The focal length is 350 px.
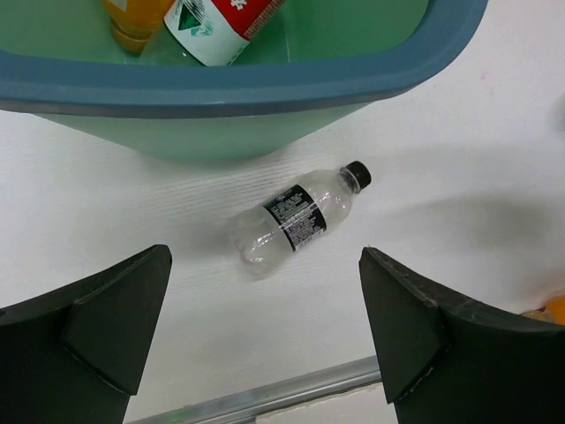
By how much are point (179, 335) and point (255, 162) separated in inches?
7.83

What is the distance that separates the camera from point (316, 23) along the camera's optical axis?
0.316 metres

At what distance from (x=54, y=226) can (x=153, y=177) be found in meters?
0.108

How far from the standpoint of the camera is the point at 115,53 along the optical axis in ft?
1.093

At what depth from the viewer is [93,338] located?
0.299 ft

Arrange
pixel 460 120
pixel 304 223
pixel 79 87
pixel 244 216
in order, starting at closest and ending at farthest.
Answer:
1. pixel 79 87
2. pixel 304 223
3. pixel 244 216
4. pixel 460 120

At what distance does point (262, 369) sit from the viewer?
1.249ft

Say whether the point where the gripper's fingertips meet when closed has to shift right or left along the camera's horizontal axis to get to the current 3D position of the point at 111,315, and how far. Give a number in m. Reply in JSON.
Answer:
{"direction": "left", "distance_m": 0.043}

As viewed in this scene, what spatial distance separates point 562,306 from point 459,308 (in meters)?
0.451

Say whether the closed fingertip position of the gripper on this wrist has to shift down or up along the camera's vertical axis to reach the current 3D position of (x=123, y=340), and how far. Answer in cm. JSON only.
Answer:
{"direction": "down", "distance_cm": 2.2}

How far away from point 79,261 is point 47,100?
11.39 inches

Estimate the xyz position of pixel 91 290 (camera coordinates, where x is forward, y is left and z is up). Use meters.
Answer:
(0.094, 0.051, -0.021)

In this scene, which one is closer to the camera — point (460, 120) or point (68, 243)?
point (68, 243)

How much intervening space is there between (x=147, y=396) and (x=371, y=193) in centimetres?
32.6

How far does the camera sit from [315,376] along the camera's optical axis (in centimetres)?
39.1

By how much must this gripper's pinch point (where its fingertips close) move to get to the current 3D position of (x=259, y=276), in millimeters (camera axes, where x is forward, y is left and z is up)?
(225, 12, -49)

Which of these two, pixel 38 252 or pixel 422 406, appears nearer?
pixel 422 406

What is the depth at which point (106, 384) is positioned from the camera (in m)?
0.098

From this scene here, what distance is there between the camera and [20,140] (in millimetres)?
332

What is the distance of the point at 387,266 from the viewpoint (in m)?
0.116

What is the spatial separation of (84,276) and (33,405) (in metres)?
0.311

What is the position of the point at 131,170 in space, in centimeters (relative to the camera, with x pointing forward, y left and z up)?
(34.9, 14.5, 4.6)

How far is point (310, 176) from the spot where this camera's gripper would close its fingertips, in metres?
0.217

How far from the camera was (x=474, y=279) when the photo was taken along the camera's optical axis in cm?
41.7

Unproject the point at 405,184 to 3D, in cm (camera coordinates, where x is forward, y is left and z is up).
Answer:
(39.5, -14.8, 3.6)

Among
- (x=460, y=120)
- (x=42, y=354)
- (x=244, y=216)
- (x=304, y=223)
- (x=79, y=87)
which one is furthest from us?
(x=460, y=120)

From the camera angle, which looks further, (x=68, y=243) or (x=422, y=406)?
(x=68, y=243)
